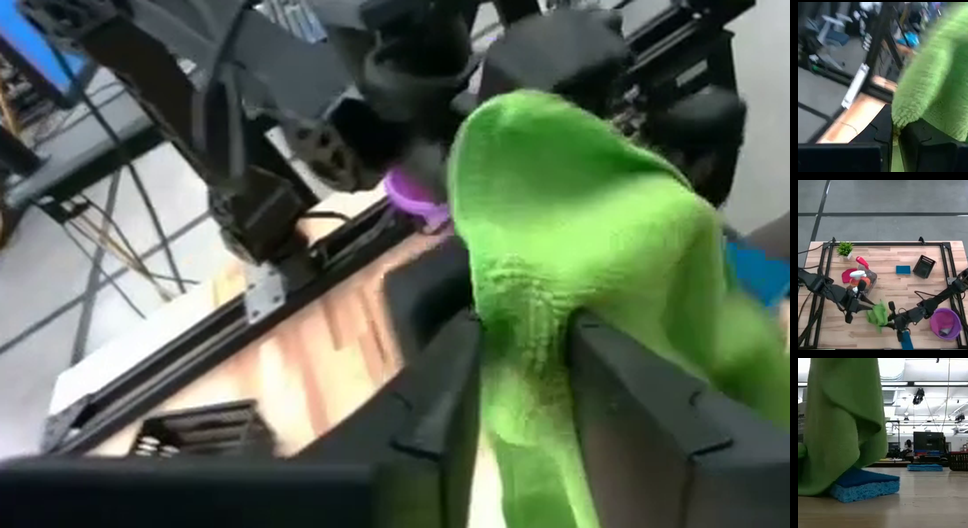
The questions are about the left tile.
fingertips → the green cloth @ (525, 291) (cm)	0.8
